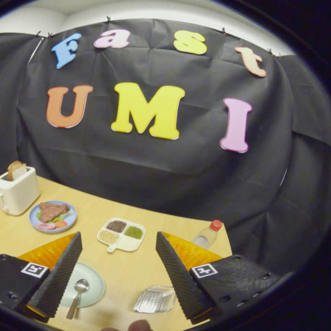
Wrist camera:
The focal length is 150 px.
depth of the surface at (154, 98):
723 mm.
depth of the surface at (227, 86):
704 mm.
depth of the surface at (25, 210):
389 mm.
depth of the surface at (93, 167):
807 mm.
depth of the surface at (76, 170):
811 mm.
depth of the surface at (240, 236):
913 mm.
